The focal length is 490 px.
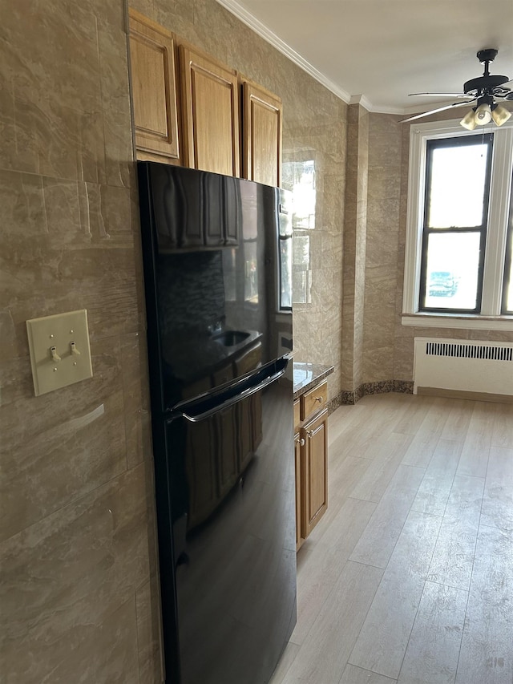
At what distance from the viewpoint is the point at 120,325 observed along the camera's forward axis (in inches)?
39.3

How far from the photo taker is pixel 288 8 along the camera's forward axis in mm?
2691

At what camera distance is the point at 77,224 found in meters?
0.87

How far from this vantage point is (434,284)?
16.5 ft

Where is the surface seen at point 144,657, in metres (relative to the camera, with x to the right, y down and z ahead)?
(-0.26, 0.74, 1.13)

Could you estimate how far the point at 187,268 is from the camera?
115 centimetres

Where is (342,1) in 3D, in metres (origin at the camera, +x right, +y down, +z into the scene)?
(0.46, -1.82, 2.60)

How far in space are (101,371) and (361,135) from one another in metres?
4.27

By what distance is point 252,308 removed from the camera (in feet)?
4.75

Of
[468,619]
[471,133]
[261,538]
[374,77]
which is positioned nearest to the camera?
[261,538]

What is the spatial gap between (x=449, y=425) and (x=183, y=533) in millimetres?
3567

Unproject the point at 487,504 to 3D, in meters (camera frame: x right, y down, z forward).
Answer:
(1.41, 0.99, 2.97)

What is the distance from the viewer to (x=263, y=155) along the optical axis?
7.45 ft

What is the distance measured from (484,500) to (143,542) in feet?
8.50

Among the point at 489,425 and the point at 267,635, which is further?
the point at 489,425

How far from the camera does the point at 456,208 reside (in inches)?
189

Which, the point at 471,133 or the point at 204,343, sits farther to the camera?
the point at 471,133

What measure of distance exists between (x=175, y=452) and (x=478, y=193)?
4.58 m

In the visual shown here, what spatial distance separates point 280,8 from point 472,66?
1.80 m

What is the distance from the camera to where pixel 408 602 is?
2.17 meters

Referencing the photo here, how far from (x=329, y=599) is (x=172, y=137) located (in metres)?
2.04

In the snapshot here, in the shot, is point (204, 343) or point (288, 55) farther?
point (288, 55)

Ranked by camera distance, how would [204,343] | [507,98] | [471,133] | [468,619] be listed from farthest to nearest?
[471,133] > [507,98] > [468,619] > [204,343]
